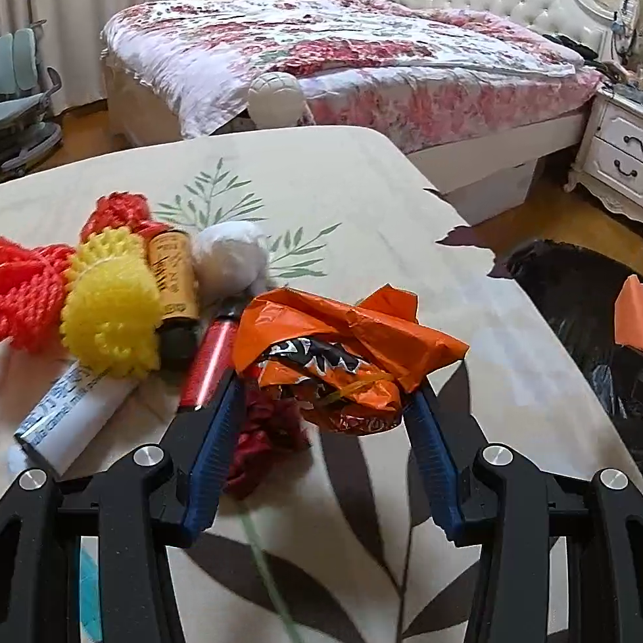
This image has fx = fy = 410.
If a robot that mixes up left and right were told to grab the one on the left in this view, which of the brown bottle located at (174,282) or the crumpled orange snack wrapper located at (343,353) would it grab?
the crumpled orange snack wrapper
If I nudge the crumpled orange snack wrapper located at (343,353) away from the white paper ball, which way does it travel in the photo, right or left?
right
A scanner reads this picture one horizontal line at a time, beginning with the top line. Which of the white paper ball or the crumpled orange snack wrapper located at (343,353) does it reach first?
the white paper ball
If I flick the white tube sideways toward whichever left-or-right border of the image is farthest, does it go left or right?
right
A mislabeled point sits on the white tube although it was supposed to mark the red crumpled wrapper located at (269,438). Is the mistake an offset to the left or right?
left
If this were one lens of a stereo pair, which would show the larger disparity between left and right images: the red crumpled wrapper located at (269,438) or the crumpled orange snack wrapper located at (343,353)?
the crumpled orange snack wrapper
